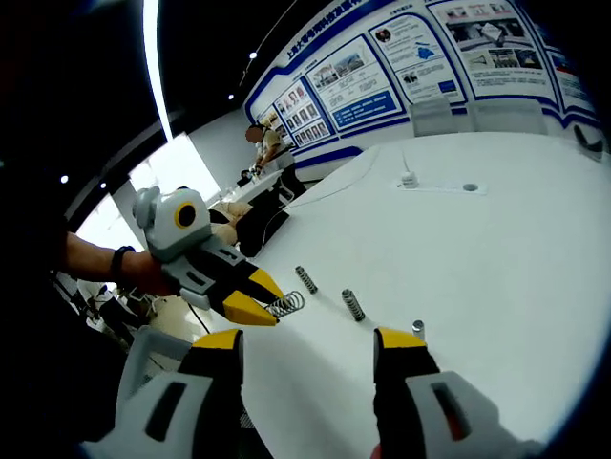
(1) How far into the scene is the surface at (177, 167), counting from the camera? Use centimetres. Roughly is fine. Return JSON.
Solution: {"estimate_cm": 360}
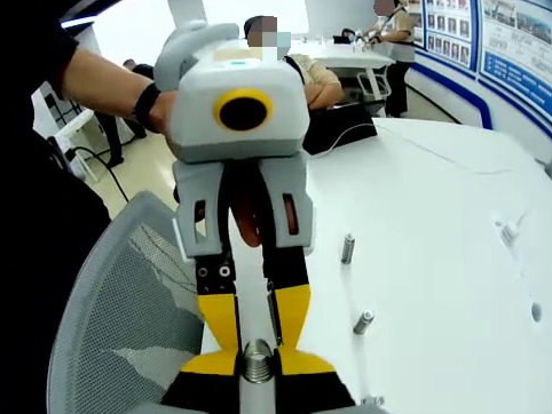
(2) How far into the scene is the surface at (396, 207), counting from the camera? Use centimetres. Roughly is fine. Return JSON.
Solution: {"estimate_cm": 42}
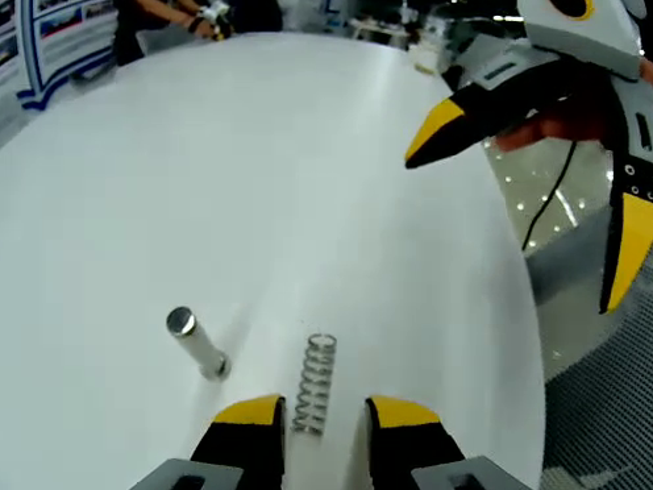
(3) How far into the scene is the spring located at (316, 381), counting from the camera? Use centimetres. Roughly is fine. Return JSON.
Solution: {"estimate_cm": 13}
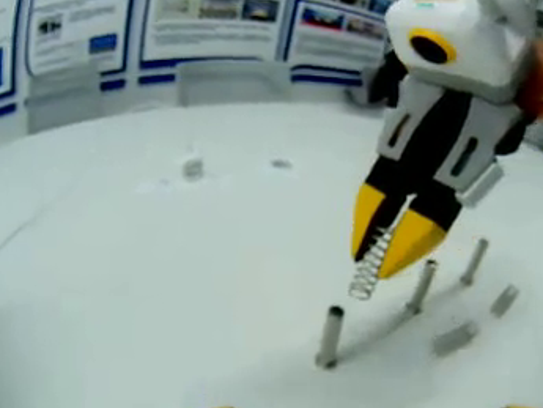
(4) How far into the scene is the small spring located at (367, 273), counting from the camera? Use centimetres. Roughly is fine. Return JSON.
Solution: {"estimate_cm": 20}
